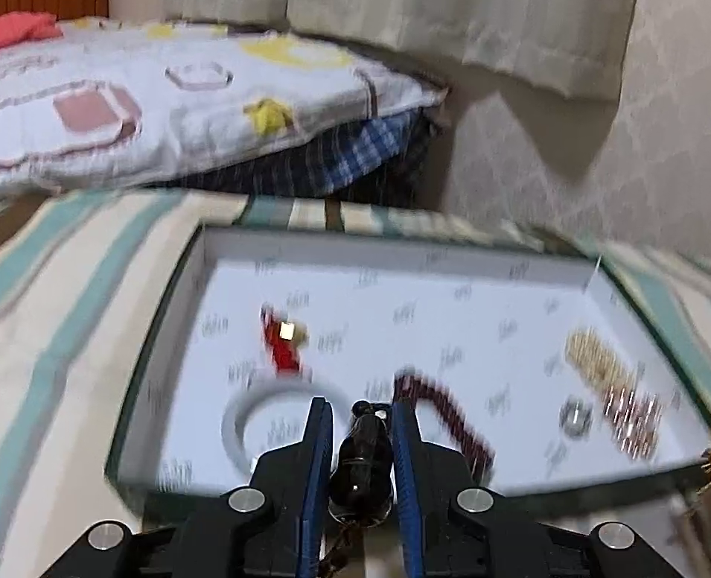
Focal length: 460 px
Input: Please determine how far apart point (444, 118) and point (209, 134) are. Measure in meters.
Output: 0.577m
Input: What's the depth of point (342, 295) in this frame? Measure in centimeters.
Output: 32.5cm
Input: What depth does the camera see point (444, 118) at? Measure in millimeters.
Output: 993mm
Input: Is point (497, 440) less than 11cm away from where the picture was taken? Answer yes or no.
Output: no
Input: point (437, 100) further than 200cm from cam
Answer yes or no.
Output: no
